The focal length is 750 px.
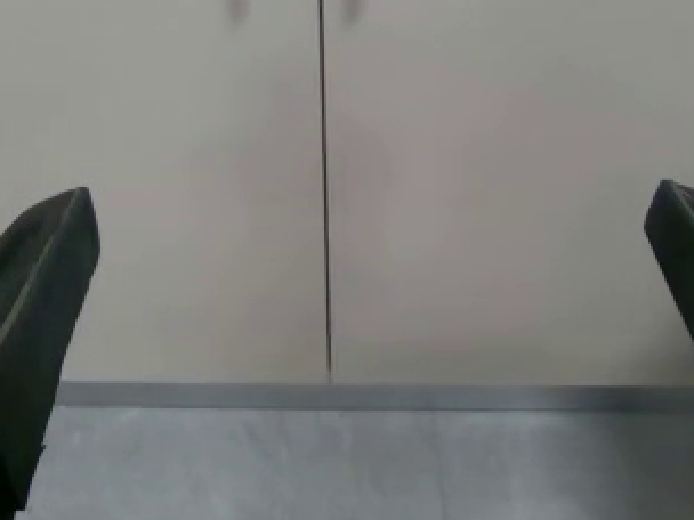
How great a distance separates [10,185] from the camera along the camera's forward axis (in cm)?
60.5

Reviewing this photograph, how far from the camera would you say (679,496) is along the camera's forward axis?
820 mm

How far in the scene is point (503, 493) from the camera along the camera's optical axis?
82.5 cm

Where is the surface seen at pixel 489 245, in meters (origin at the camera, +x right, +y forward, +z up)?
(0.122, 0.656, 0.013)

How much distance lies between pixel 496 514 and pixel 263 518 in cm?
24.8

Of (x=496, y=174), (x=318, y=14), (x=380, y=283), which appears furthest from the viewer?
(x=380, y=283)

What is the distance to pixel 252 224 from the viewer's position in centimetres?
63.8

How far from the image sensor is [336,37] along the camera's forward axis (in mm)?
524

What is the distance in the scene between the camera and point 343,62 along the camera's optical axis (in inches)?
21.14

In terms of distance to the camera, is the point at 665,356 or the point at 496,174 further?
the point at 665,356

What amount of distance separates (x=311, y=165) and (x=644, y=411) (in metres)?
0.537

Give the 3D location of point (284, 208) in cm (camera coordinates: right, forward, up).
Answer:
(-5.3, 62.7, 4.3)

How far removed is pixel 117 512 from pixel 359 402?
29.3cm

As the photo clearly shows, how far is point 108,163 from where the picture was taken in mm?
592

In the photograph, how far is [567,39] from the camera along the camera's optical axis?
525 millimetres

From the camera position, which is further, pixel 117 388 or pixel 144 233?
pixel 117 388

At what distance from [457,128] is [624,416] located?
0.484 metres

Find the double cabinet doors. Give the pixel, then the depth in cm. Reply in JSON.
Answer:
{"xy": [325, 53], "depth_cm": 53.3}
